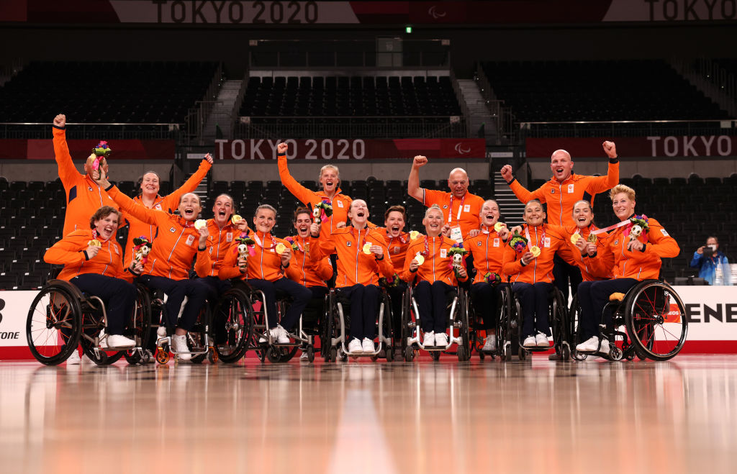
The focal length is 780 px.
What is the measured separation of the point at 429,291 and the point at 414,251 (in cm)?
47

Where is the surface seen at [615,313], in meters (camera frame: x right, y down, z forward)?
(1.88, 0.58, 5.94)

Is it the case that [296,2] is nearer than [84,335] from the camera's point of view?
No

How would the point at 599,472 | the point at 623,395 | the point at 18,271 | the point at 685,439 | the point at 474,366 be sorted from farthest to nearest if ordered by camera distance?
1. the point at 18,271
2. the point at 474,366
3. the point at 623,395
4. the point at 685,439
5. the point at 599,472

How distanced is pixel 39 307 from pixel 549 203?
15.9 feet

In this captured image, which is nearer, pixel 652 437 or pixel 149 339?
pixel 652 437

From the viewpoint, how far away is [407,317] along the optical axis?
19.8ft

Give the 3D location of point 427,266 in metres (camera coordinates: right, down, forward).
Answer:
(0.49, 0.24, 6.40)

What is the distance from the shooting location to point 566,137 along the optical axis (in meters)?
16.2

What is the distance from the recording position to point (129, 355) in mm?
6102

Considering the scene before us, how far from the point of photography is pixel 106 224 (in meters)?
5.90

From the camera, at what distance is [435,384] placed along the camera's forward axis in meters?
3.67

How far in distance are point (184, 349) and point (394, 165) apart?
11.5 meters

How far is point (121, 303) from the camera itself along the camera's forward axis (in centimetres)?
561

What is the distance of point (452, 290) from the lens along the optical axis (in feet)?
20.5

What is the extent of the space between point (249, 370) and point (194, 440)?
3.15 metres

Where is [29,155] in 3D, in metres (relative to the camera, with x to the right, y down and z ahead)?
(-6.96, -1.69, 16.03)

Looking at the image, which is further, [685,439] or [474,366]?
[474,366]

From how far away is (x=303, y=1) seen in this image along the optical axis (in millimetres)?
20562

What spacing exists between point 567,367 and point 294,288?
2.23 m

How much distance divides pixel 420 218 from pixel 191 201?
7.83 metres

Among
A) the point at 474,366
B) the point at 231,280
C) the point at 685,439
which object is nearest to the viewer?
the point at 685,439

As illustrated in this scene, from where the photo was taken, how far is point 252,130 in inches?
659
